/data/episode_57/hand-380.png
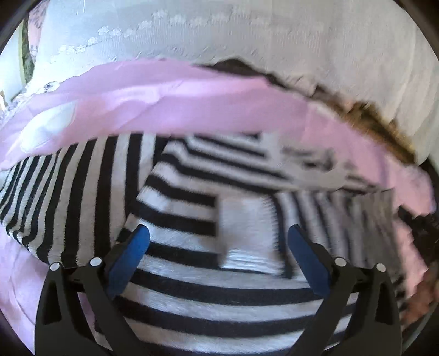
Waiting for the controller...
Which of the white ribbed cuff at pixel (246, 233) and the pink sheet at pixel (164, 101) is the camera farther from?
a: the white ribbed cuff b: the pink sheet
b: the pink sheet
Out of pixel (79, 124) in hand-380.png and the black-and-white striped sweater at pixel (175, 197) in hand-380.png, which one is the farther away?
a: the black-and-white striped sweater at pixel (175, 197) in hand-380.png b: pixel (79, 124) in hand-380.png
b: pixel (79, 124) in hand-380.png
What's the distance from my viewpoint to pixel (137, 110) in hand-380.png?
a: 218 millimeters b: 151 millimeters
a: 218 millimeters
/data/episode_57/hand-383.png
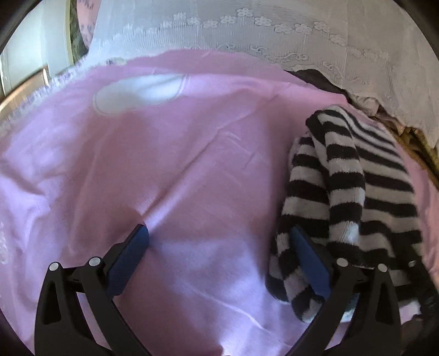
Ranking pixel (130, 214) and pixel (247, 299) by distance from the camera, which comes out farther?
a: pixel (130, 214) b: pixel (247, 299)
a: pixel (130, 214)
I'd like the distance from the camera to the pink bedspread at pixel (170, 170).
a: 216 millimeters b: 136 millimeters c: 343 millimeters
b: 136 millimeters
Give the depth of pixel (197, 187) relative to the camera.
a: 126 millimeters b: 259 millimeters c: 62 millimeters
a: 126 millimeters
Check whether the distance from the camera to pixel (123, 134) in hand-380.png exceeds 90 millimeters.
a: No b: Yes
b: Yes
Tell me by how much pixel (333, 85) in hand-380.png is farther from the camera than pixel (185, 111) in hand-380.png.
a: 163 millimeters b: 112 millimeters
b: 112 millimeters
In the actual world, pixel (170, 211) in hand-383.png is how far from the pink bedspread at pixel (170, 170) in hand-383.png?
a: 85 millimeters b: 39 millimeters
b: 39 millimeters
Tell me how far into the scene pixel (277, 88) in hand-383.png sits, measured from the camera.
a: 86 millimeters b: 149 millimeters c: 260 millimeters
c: 260 millimeters
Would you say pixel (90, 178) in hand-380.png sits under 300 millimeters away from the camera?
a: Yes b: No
a: Yes
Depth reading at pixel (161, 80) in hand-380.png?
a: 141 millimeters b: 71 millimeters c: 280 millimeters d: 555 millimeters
c: 280 millimeters
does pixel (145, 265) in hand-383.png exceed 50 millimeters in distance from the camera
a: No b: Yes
b: Yes
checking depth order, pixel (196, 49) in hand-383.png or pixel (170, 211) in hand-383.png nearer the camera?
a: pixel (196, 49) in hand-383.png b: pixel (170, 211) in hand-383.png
b: pixel (170, 211) in hand-383.png
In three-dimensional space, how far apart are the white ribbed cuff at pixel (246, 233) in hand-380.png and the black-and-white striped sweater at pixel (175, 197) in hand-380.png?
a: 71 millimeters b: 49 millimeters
a: 71 millimeters
